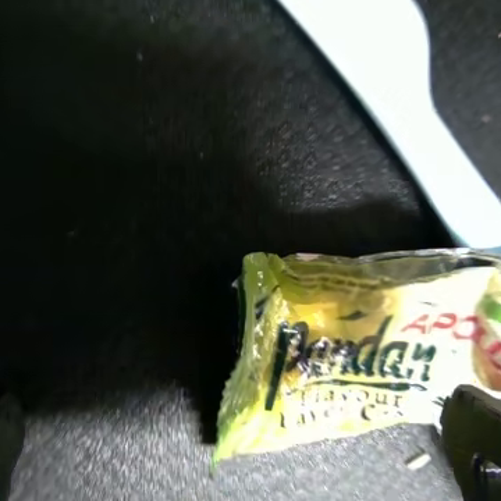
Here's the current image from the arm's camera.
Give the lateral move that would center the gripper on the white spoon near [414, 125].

4.5 centimeters to the right

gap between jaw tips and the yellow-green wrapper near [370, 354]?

3.8 centimeters

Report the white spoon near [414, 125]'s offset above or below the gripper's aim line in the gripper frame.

5.1 centimeters up

